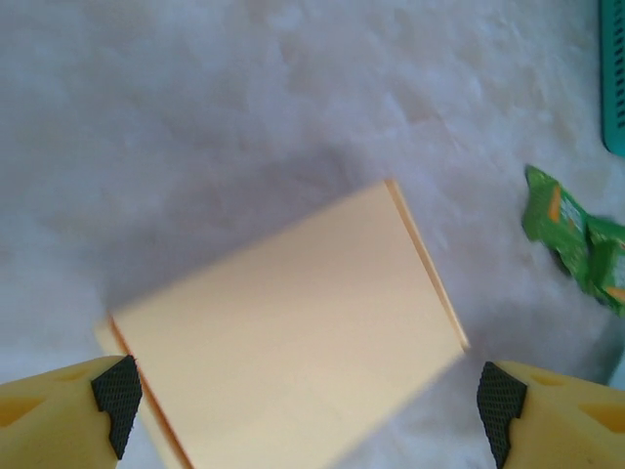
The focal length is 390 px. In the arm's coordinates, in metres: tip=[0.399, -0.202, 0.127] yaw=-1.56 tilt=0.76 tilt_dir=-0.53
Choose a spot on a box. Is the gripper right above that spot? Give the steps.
Box: pixel (294, 327)
Spot straight below the gripper: (232, 348)
Gap right in the picture ≈ 0.027 m
Gap up in the picture ≈ 0.008 m
Picture right, in the arm's axes = (cos(yaw), sin(yaw)) = (cos(-1.56), sin(-1.56)) = (0.011, -1.000)
Picture up, in the arm's axes = (-sin(yaw), cos(yaw)) = (1.000, 0.011)
Move = gap right · picture right + gap up · picture up = 0.027 · (0.011, -1.000) + 0.008 · (1.000, 0.011) = (0.008, -0.027) m
Target = tip + move = (0.399, -0.202) + (0.008, -0.027) = (0.407, -0.229) m
Distance to move = √(0.008² + (-0.027)²) = 0.028 m
Lined up (within 0.02 m)? 0.028 ≥ 0.02, so no
